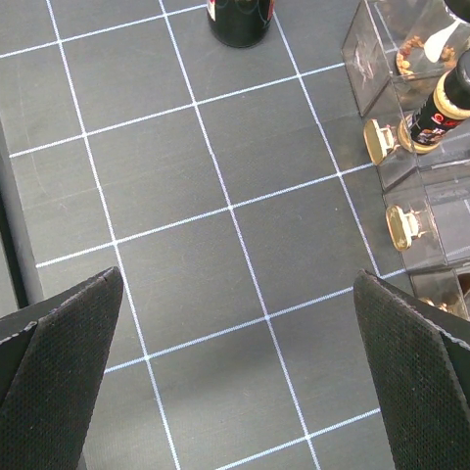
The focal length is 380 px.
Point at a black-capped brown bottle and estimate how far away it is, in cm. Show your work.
Pixel: (238, 22)
Endpoints: (210, 23), (269, 23)
Span in the image = 269 - 210 = 59 px
Physical span: about 5.8 cm
Depth = focal length * physical span / span in the image = 380 * 5.8 / 59 = 37.4 cm
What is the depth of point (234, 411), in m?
0.32
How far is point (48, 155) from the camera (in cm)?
35.4
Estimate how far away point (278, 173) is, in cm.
36.2
